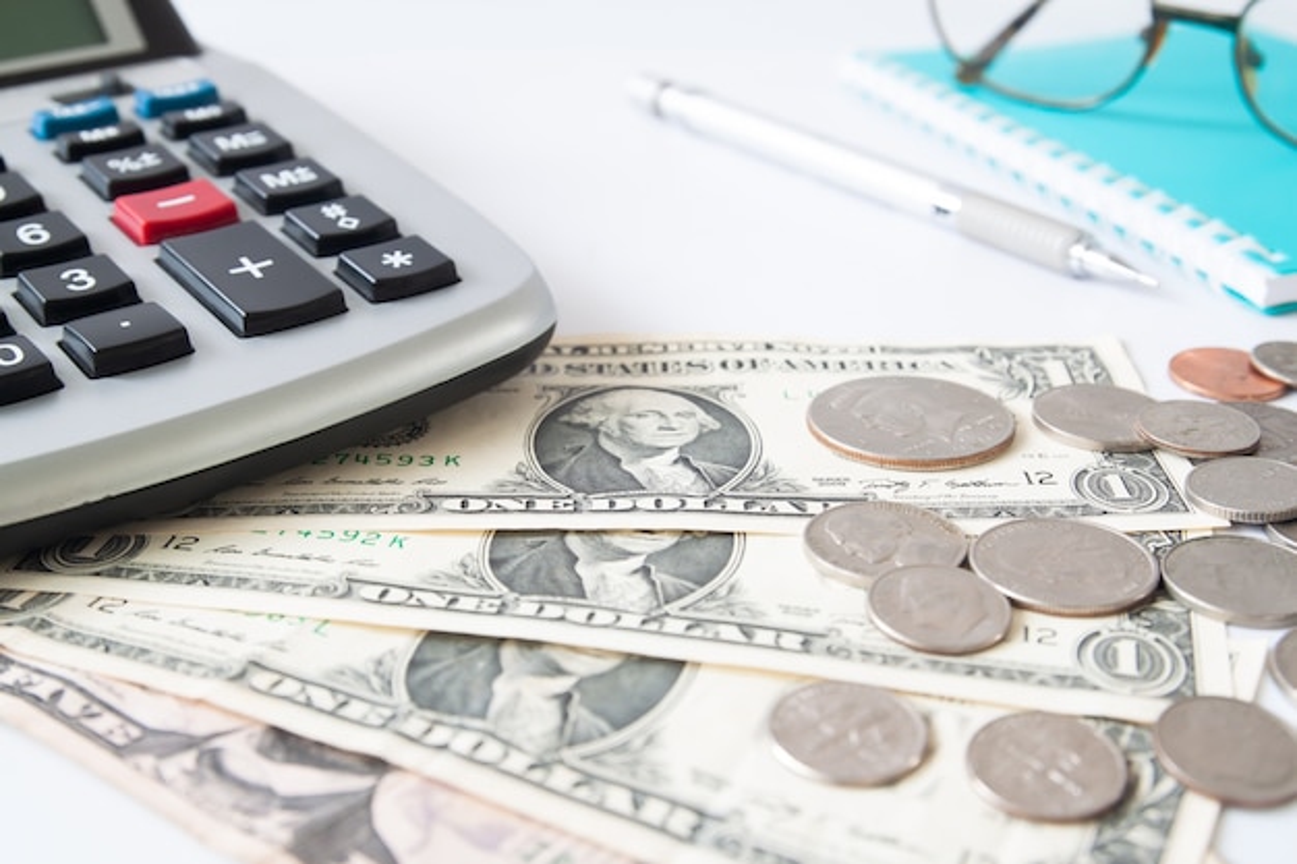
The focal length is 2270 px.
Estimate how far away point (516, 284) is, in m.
0.328
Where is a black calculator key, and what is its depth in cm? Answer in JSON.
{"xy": [251, 278], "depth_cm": 32.0}
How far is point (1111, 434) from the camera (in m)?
0.328
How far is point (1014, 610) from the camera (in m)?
0.289
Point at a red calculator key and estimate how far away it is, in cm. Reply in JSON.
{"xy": [173, 212], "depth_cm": 33.9}
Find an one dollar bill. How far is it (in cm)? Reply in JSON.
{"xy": [717, 448], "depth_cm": 32.7}
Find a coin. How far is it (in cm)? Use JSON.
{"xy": [910, 423], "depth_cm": 33.0}
